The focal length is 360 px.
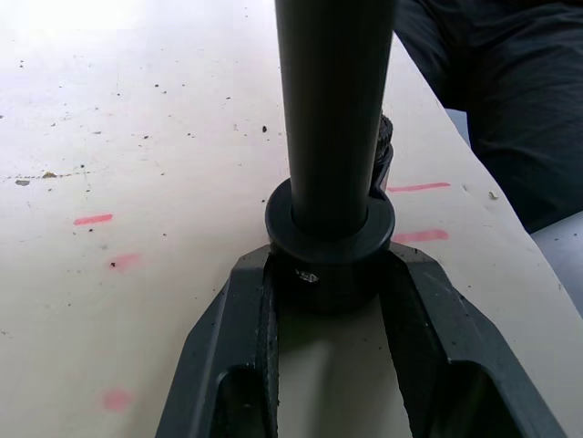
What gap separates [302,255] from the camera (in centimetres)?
7.7

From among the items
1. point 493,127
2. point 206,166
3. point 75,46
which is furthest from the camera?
point 493,127

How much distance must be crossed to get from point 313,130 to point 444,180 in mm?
98

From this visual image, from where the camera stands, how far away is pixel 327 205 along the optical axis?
72mm

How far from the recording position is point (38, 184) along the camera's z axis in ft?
0.437

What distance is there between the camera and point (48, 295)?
0.107m

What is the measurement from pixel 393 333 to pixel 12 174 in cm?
14.8

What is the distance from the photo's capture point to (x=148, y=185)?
5.26 inches

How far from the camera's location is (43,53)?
0.187 metres

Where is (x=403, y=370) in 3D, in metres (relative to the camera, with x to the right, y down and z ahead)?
(0.023, 0.032, 0.074)

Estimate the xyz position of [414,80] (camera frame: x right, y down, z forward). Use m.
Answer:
(0.063, -0.070, 0.184)

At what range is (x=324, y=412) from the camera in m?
0.087

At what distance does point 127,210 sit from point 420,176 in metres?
0.111

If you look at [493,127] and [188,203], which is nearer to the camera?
[188,203]

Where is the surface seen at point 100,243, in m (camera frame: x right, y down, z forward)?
(-0.064, 0.009, 0.118)

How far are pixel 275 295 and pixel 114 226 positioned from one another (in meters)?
0.069

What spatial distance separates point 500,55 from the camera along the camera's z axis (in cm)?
47.1

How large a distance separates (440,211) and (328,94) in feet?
0.297

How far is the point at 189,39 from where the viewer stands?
0.199m

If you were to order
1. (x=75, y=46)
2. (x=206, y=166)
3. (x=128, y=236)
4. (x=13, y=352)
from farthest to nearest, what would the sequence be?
(x=75, y=46)
(x=206, y=166)
(x=128, y=236)
(x=13, y=352)

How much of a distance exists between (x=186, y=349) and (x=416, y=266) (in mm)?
50

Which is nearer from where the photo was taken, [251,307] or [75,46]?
[251,307]

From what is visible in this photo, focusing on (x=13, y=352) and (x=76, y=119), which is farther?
(x=76, y=119)
